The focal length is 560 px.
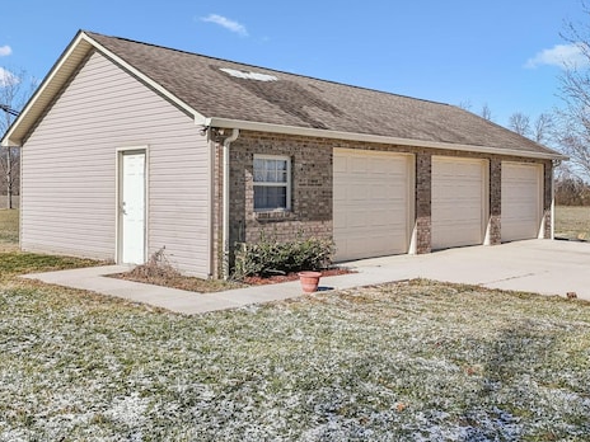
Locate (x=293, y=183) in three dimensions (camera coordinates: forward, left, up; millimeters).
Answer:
(10745, 35, 721)

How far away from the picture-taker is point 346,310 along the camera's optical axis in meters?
7.37

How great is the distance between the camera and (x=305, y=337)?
5905 mm

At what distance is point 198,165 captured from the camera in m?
9.65

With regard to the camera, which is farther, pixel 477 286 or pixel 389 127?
pixel 389 127

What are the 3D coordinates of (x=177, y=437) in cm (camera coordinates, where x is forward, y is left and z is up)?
(348, 71, -131)

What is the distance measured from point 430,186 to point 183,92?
22.2 ft

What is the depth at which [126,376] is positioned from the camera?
4620 millimetres

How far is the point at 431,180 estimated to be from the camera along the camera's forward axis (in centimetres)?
1409

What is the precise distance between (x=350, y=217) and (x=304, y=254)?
2.08 meters

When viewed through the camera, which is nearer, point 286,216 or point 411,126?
point 286,216

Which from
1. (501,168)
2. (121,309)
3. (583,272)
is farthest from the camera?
(501,168)

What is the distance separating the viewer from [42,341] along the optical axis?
574 centimetres

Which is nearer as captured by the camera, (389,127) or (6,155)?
(389,127)

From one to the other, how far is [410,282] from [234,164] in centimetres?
363

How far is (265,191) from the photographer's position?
410 inches

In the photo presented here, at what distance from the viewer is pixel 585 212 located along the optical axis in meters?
36.2

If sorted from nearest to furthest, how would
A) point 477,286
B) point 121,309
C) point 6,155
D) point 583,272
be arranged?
point 121,309
point 477,286
point 583,272
point 6,155

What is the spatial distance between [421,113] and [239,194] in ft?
29.9

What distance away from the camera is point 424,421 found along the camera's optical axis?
3.76m

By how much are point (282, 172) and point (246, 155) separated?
106 centimetres

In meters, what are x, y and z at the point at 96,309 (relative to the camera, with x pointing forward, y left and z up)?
(7.31, 2.56, -1.13)

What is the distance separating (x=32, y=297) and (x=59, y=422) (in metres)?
4.87
